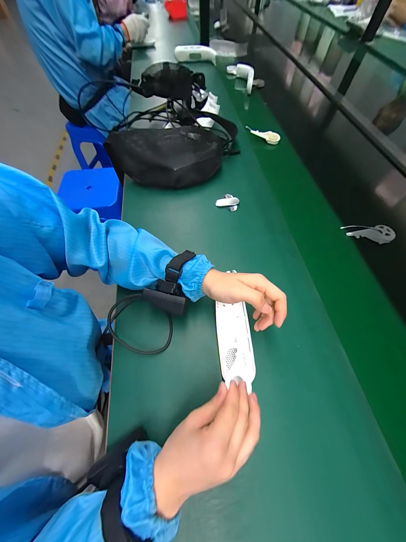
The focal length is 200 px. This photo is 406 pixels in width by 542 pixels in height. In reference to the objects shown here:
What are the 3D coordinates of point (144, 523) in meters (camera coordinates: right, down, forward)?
(-0.054, 0.235, 0.183)

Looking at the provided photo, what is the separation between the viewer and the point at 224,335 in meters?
0.329

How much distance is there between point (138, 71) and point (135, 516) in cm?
144.3

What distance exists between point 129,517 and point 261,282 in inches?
10.86

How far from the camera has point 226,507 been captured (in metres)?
0.246

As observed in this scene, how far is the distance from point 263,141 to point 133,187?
45.4cm

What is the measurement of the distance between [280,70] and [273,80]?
2.45 inches

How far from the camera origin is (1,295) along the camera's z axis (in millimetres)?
188

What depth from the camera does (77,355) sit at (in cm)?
24.3

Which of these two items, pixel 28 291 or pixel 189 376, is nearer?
pixel 28 291

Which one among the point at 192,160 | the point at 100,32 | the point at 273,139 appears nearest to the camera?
the point at 192,160

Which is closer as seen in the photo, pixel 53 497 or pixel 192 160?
pixel 53 497

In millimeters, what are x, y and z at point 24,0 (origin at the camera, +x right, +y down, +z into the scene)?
(-682, -1036, 757)

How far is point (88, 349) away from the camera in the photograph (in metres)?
0.263

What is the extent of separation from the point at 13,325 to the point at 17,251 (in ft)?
0.269

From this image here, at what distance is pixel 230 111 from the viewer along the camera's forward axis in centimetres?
73.1

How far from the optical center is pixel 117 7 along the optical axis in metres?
1.372

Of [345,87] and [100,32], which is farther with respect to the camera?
[345,87]

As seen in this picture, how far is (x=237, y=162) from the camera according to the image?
1.926 feet

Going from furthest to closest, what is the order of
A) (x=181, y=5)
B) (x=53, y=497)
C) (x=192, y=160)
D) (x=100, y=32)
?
(x=181, y=5) → (x=100, y=32) → (x=192, y=160) → (x=53, y=497)

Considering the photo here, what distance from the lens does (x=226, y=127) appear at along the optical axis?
2.090 ft

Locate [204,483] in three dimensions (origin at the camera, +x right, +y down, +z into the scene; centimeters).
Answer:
(0.2, 21.0, 19.6)

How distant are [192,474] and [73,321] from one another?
8.62 inches
